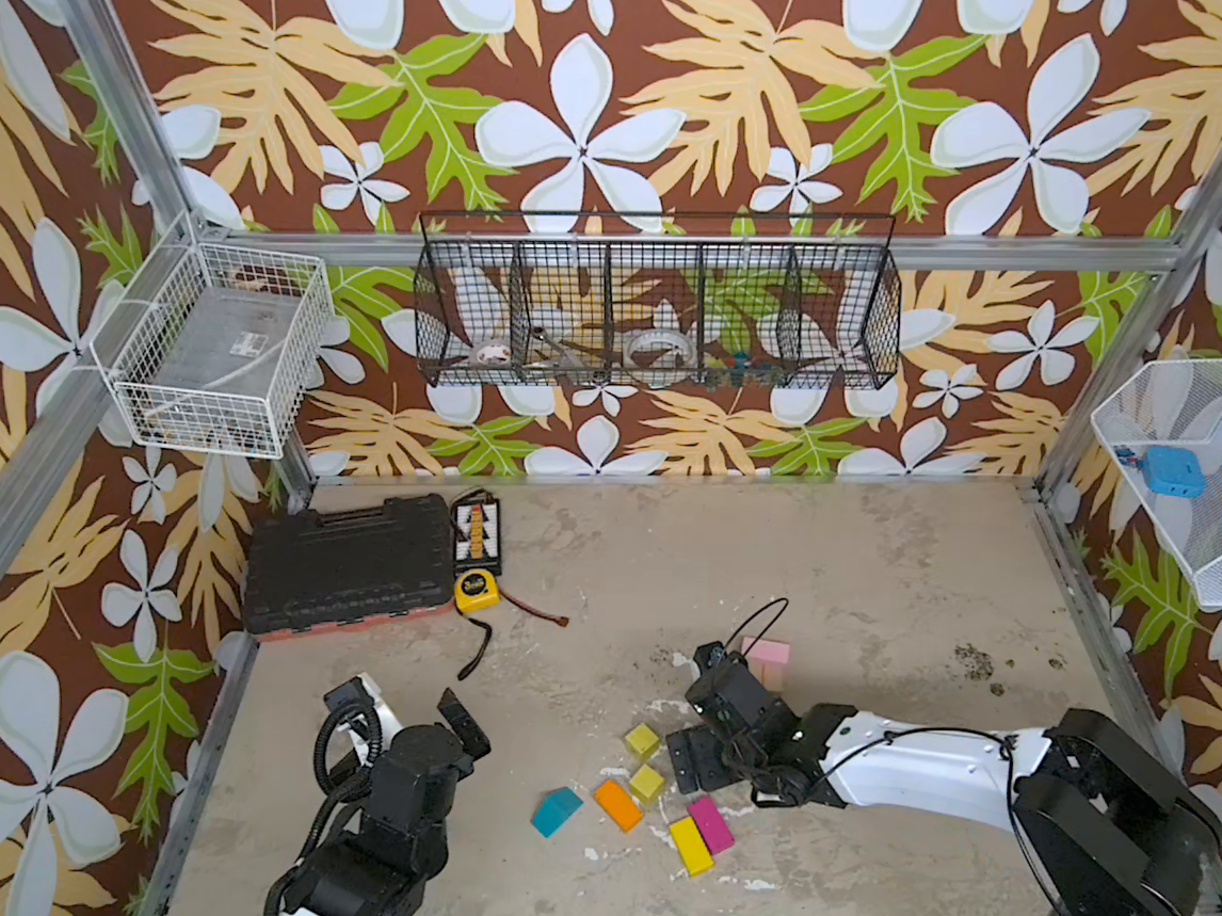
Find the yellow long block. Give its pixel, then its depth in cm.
(692, 847), 86.6 cm
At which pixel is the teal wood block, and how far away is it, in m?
(559, 807), 0.881 m
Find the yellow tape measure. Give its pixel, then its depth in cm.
(476, 590), 106.6 cm
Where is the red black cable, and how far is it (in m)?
(562, 620), 1.066 m
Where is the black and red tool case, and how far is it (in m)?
(305, 568), 1.065 m
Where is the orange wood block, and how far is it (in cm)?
(608, 793), 90.2 cm
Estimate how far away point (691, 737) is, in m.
0.820
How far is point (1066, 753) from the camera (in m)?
0.513
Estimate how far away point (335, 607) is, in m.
1.010
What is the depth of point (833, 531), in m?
1.163
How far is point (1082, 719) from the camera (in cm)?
51.2
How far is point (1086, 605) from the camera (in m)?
1.120
